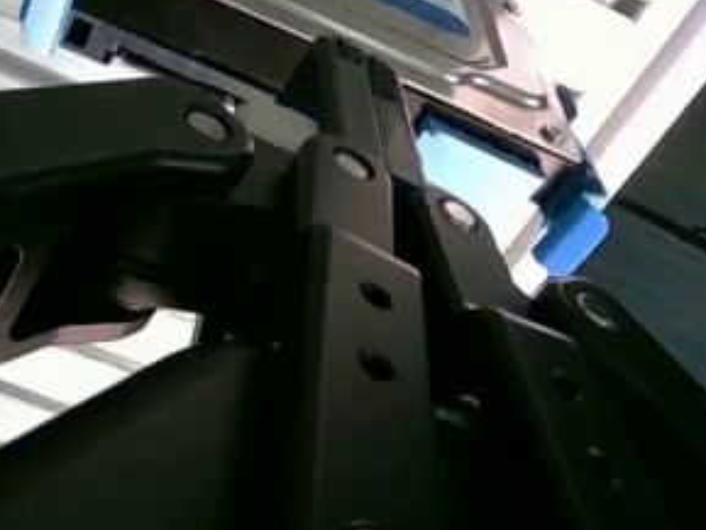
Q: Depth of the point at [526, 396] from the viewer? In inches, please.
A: 3.7
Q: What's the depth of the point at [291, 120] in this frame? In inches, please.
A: 5.4
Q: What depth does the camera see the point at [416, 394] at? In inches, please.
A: 3.4
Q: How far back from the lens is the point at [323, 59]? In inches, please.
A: 6.0
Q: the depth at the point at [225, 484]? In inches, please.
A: 3.0
